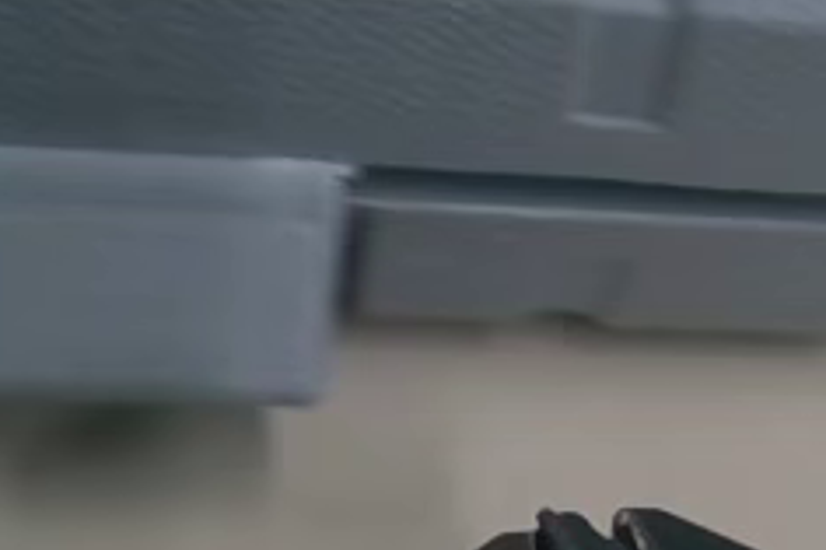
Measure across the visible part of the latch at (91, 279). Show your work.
Physical size ≈ 1.9 cm
Edge pixels: (84, 401), (99, 153)
Size in pixels = √((99 - 84)² + (401 - 153)²) = 248 px
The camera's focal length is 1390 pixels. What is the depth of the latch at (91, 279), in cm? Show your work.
Distance from the camera = focal length · physical size / size in pixels = 1390 · 1.9 / 248 = 10.6 cm
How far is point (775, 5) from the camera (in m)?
0.110
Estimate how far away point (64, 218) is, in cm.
10.6
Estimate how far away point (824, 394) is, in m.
0.147
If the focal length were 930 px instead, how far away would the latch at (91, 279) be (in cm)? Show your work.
Distance from the camera = focal length · physical size / size in pixels = 930 · 1.9 / 248 = 7.1 cm
